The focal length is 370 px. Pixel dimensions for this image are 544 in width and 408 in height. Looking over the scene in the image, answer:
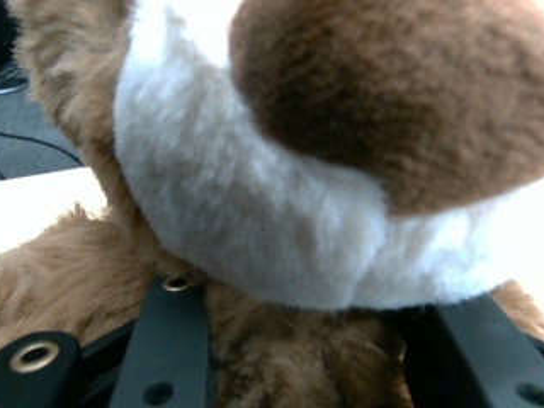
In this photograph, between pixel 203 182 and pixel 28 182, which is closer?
pixel 203 182

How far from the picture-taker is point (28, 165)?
1275 mm

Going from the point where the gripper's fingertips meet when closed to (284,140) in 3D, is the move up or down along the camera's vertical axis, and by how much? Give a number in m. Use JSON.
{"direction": "up", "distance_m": 0.017}

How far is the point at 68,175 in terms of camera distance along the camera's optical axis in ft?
1.405

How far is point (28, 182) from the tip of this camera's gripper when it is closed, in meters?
0.411

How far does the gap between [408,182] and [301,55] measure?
22mm

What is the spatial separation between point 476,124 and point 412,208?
0.51 inches

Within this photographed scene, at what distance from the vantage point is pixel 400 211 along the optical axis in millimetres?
52

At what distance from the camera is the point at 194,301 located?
2.67 inches

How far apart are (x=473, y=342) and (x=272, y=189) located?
0.038 meters

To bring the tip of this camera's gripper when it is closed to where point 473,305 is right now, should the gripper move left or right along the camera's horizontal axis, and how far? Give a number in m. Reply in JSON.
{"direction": "right", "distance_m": 0.030}

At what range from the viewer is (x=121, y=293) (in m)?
0.079

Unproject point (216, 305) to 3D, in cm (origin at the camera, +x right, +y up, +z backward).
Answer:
(-1.1, -1.9, -7.1)

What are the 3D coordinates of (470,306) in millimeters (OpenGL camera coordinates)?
(34, -18, -64)

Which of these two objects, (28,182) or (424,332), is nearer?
(424,332)

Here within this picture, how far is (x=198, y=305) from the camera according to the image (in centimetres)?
6.7

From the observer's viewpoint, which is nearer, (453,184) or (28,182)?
(453,184)

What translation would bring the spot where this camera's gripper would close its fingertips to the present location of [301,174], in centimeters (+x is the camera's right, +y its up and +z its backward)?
(0.0, 1.2, 6.1)

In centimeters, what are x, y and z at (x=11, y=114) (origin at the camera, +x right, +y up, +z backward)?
(-106.9, 36.6, -145.3)

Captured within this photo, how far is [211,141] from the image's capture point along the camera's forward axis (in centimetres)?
5.3

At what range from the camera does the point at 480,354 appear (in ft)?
0.179

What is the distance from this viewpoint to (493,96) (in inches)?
1.84

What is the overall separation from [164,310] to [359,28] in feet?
0.178

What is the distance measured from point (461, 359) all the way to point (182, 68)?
5.8 cm
